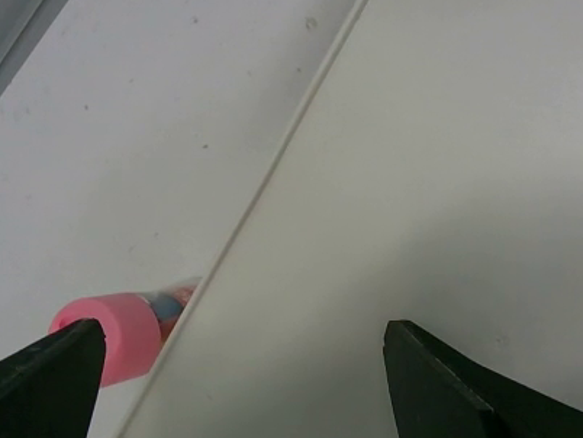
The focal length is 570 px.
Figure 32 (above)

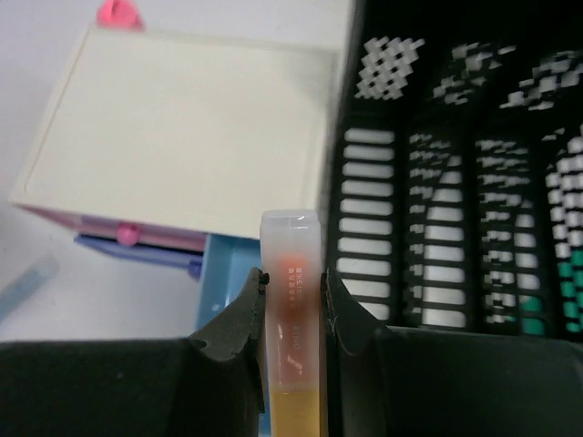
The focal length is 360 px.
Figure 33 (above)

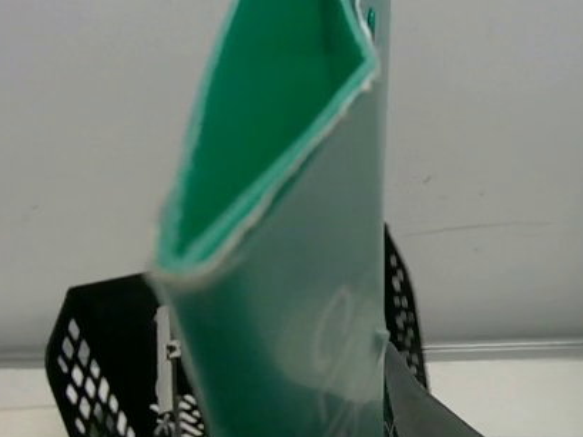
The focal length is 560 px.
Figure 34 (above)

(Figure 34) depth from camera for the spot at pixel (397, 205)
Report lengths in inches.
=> 25.0 inches
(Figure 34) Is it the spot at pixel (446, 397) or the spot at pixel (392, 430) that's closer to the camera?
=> The spot at pixel (392, 430)
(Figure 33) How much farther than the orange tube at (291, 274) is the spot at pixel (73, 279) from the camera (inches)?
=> 10.5 inches
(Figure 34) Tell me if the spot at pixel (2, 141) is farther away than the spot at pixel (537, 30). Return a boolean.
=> True
